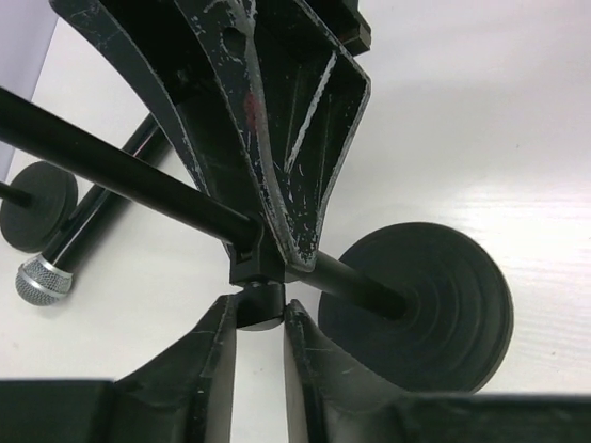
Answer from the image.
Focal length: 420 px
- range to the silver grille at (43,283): 39.5 cm
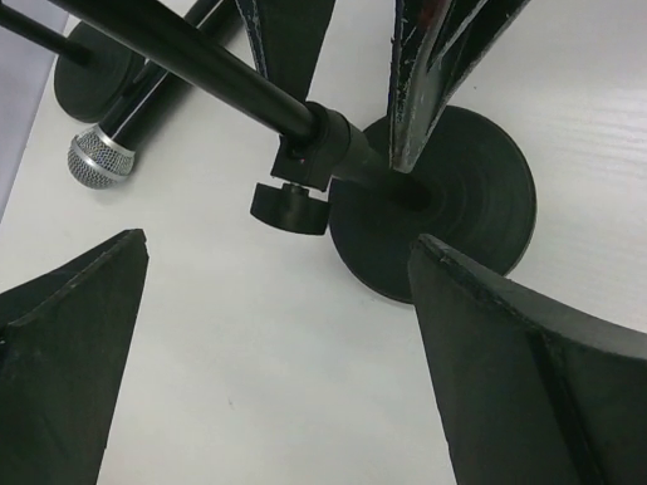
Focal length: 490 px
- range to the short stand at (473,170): 26.1 cm
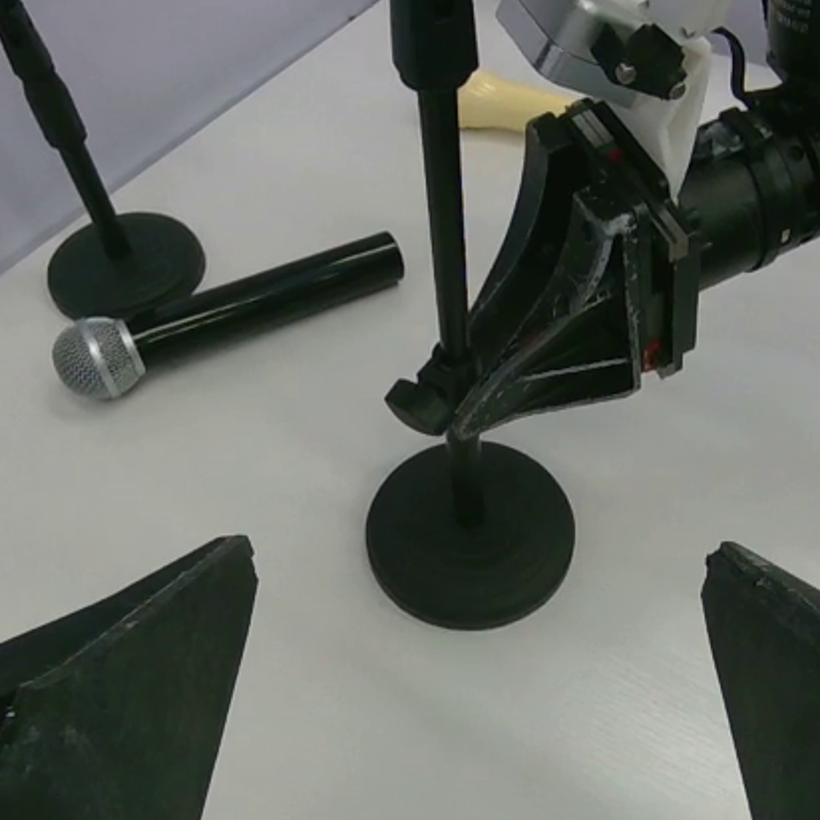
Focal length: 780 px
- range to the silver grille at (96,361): 46.0 cm
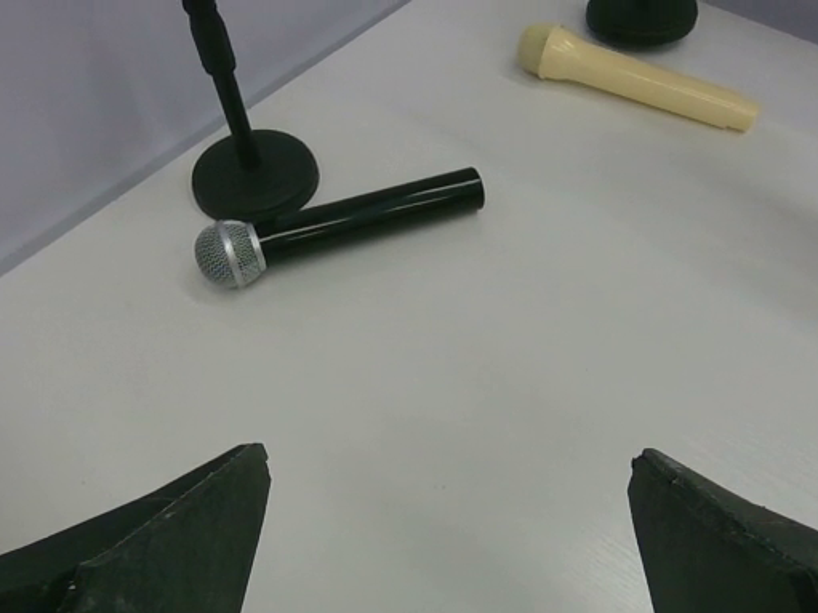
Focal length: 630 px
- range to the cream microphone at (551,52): 59.3 cm
